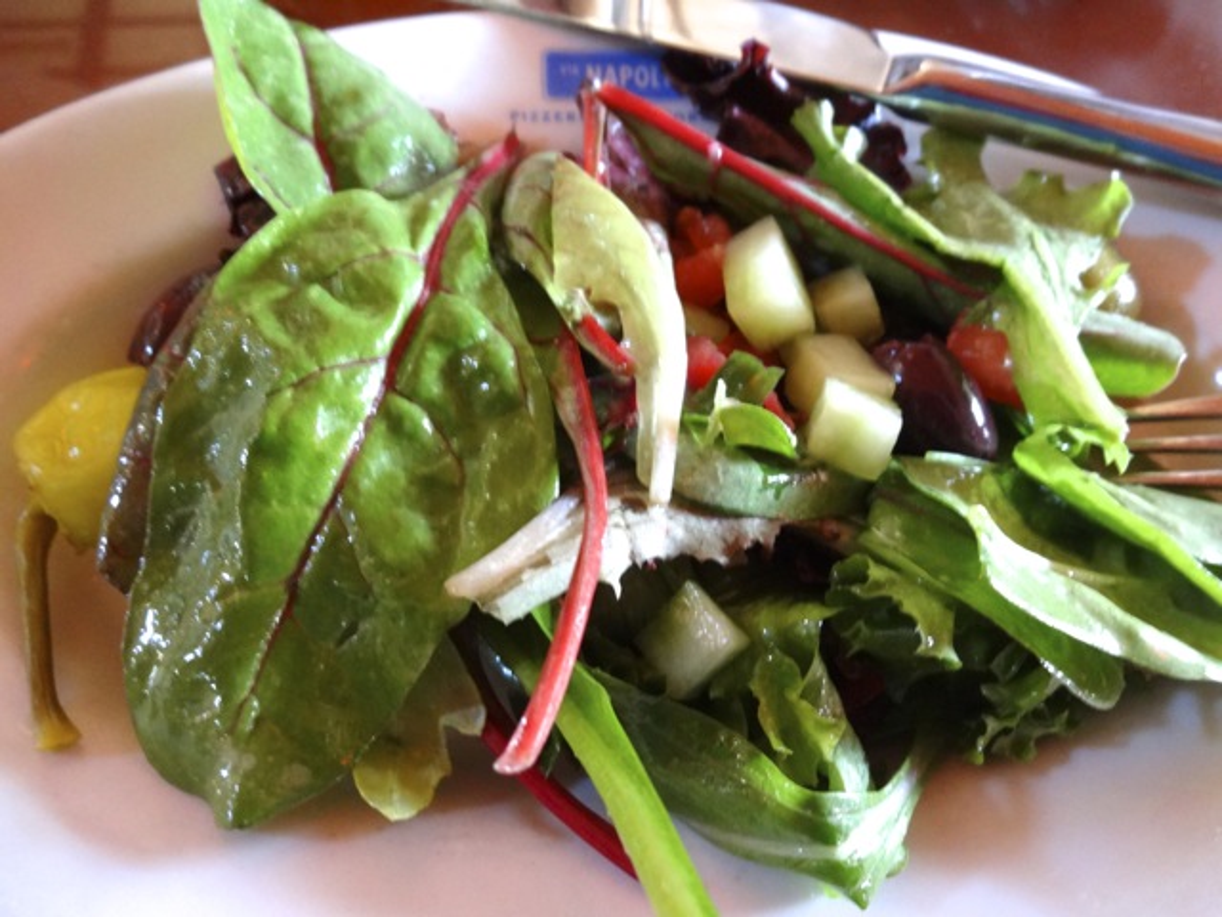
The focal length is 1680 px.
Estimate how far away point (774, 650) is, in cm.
22.7
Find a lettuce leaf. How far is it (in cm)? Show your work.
Location: (1009, 253)
Endpoints: (825, 104), (1127, 455)
Size in pixels = sqrt((1127 - 825)^2 + (455 - 104)^2) = 463 px
Actual size ≈ 6.9 cm
Distance = focal length * actual size / size in pixels = 1680 * 6.9 / 463 = 25.0 cm
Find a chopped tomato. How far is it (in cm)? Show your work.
Location: (986, 362)
Endpoints: (959, 321), (1018, 407)
Size in pixels = sqrt((1018 - 959)^2 + (407 - 321)^2) = 104 px
Actual size ≈ 1.5 cm
Distance = focal length * actual size / size in pixels = 1680 * 1.5 / 104 = 24.2 cm
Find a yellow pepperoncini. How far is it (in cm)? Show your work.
Location: (67, 509)
Endpoints: (37, 742), (86, 379)
Size in pixels = sqrt((86 - 37)^2 + (742 - 379)^2) = 366 px
Actual size ≈ 5.2 cm
Distance = focal length * actual size / size in pixels = 1680 * 5.2 / 366 = 23.9 cm
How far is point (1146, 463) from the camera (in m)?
0.252
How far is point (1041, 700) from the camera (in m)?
0.228
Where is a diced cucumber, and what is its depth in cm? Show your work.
Location: (766, 287)
Endpoints: (751, 226), (779, 344)
Size in pixels = sqrt((779 - 751)^2 + (344 - 226)^2) = 121 px
Actual size ≈ 1.8 cm
Distance = focal length * actual size / size in pixels = 1680 * 1.8 / 121 = 25.0 cm
